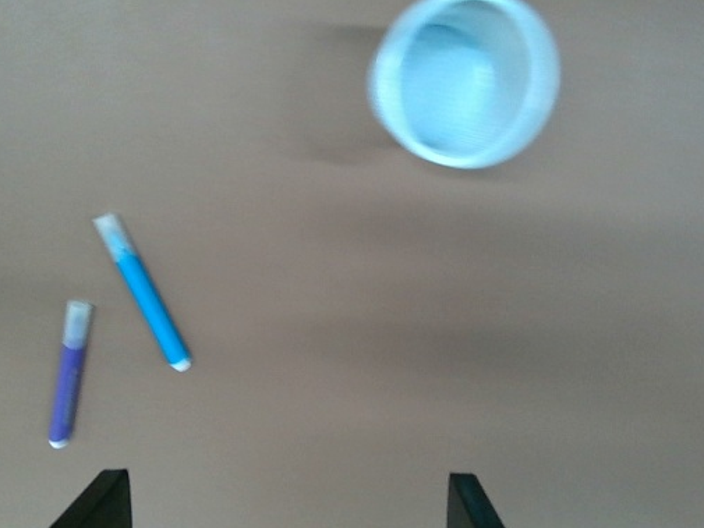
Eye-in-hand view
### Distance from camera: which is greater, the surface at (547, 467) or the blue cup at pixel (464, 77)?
My answer is the surface at (547, 467).

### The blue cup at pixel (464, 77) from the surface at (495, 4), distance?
Around 89 mm.

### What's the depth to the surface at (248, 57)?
Maybe 377 mm.

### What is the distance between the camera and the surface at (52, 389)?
Depth: 428 mm.

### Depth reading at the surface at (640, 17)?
That's 385 mm.

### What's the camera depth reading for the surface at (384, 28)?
The surface at (384, 28) sits about 377 mm away.

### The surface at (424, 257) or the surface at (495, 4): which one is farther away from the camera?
The surface at (424, 257), it's more distant.

